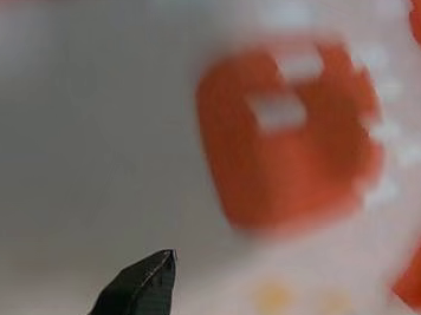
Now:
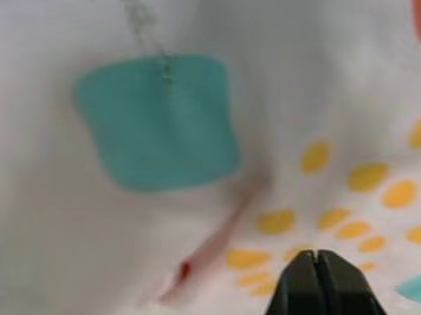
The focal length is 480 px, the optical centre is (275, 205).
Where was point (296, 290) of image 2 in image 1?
on the gripper
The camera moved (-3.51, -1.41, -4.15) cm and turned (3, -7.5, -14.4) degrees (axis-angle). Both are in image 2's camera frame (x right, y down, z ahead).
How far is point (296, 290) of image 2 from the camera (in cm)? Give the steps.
Same point in image 1: it moves with the camera, so can't triangulate
Estimated depth ≈ 8.3 cm
